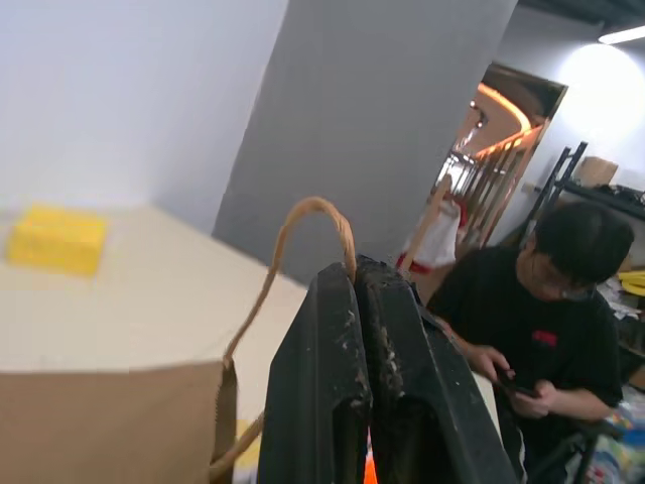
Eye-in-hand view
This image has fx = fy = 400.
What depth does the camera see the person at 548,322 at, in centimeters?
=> 93.9
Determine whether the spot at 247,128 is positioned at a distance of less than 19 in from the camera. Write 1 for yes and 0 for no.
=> 0
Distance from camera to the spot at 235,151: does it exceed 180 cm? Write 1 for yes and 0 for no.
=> 0
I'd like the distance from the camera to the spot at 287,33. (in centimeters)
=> 93.5
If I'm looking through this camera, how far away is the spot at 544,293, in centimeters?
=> 91.8
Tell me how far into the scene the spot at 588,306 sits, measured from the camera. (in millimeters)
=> 936
